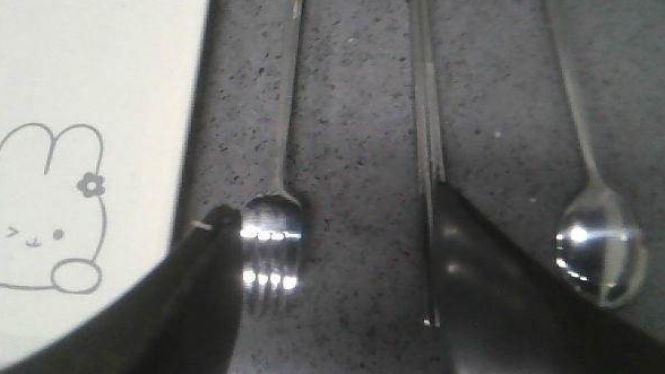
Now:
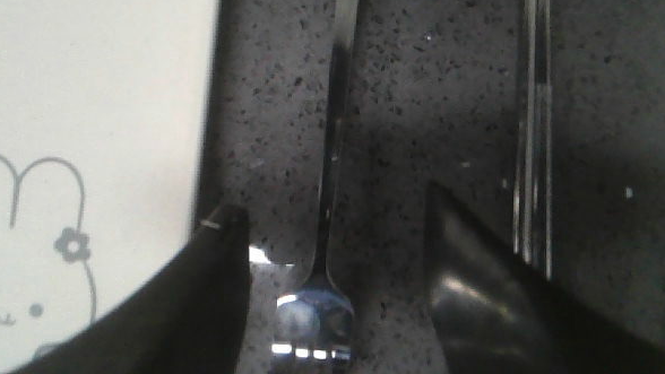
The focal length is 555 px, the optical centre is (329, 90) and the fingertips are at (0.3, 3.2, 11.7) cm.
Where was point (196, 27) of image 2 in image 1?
[190, 37]
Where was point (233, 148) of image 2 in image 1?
[214, 115]
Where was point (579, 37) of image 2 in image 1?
[451, 37]
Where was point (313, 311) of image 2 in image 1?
[272, 209]
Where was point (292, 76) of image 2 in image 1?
[257, 67]
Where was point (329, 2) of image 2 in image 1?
[282, 21]
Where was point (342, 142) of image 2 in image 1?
[293, 107]
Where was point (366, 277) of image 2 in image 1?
[313, 200]
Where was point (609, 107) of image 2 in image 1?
[476, 79]
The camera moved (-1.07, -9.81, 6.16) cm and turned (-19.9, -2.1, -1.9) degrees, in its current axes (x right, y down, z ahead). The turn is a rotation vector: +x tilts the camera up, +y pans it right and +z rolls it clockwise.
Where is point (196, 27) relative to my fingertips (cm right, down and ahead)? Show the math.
Same point in image 1: (190, 37)
Lens distortion: small
Corrected for the turn = (190, 37) rotated by (19.9, 2.1, 1.9) degrees = (204, -176)
Disparity in y = -176 − 27 = -203 px
Pixels from centre = -176 − 90 = -266 px
Depth = (focal length × move down − pixels from centre × move ahead) ÷ disparity = (555 × (-9.81) − (-266) × 6.16) ÷ (-203) = (-5444.55 − (-1638.56)) ÷ (-203) = -3805.99 ÷ (-203) = 18.7 cm
Right of the camera = (x − centre x) × depth ÷ focal length = (196 − 329) × 18.7 ÷ 555 = -4.5 cm
Down from the camera = (y − centre y) × depth ÷ focal length = (27 − 90) × 18.7 ÷ 555 = -2.1 cm
Offset = (right, down, depth) − fingertips = (-4.5, -2.1, 18.7) − (0.3, 3.2, 11.7) = (-4.8, -5.3, 7.0) cm
Would the fingertips close on that exact spot? no
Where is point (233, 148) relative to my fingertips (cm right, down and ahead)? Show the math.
Same point in image 1: (214, 115)
Lens distortion: small
Corrected for the turn = (214, 115) rotated by (19.9, 2.1, 1.9) degrees = (233, -86)
Disparity in y = -86 − 148 = -234 px
Pixels from centre = -86 − 90 = -176 px
Depth = (focal length × move down − pixels from centre × move ahead) ÷ disparity = (555 × (-9.81) − (-176) × 6.16) ÷ (-234) = (-5444.55 − (-1084.16)) ÷ (-234) = -4360.39 ÷ (-234) = 18.6 cm
Right of the camera = (x − centre x) × depth ÷ focal length = (233 − 329) × 18.6 ÷ 555 = -3.2 cm
Down from the camera = (y − centre y) × depth ÷ focal length = (148 − 90) × 18.6 ÷ 555 = 1.9 cm
Offset = (right, down, depth) − fingertips = (-3.2, 1.9, 18.6) − (0.3, 3.2, 11.7) = (-3.5, -1.3, 6.9) cm
Would the fingertips close on that exact spot? no
